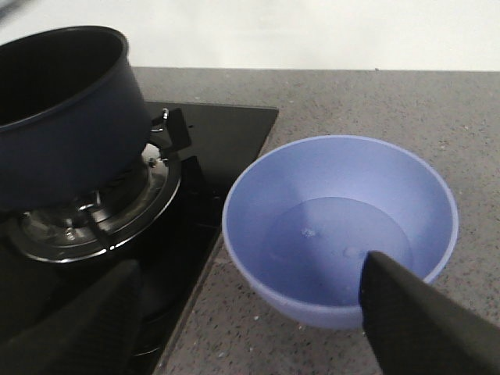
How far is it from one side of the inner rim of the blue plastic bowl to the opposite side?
14 cm
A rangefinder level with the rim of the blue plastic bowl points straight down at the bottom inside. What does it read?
6 cm
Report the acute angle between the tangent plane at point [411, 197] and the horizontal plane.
72 degrees
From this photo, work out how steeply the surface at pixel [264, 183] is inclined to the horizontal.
76 degrees
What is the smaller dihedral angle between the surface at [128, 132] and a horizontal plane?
87 degrees
